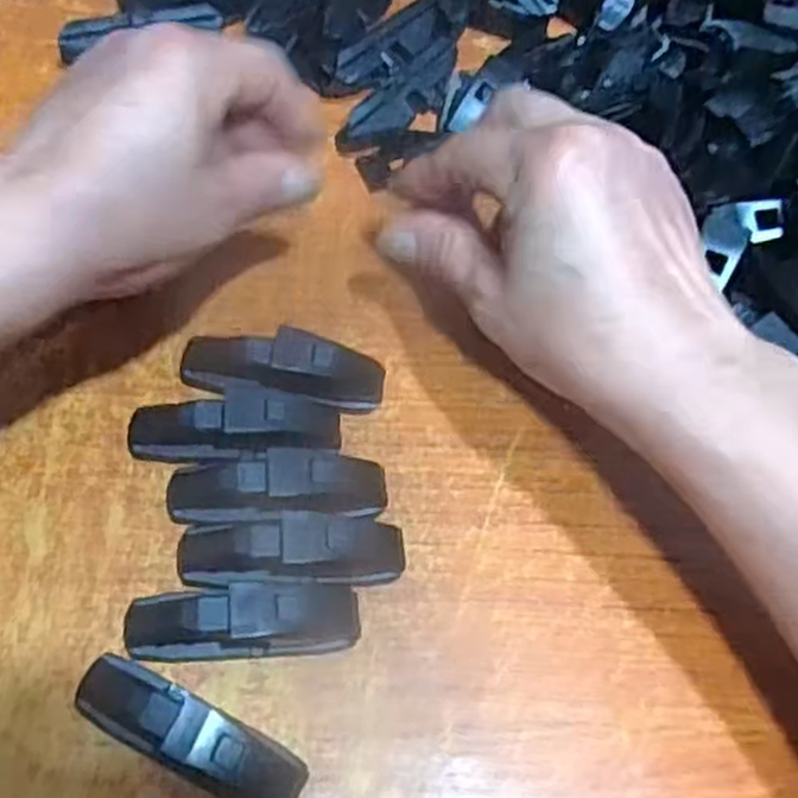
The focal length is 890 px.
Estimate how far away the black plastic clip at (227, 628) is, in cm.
28.7
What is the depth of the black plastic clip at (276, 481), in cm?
30.8
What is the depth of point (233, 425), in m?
0.31
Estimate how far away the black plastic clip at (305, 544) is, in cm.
29.7
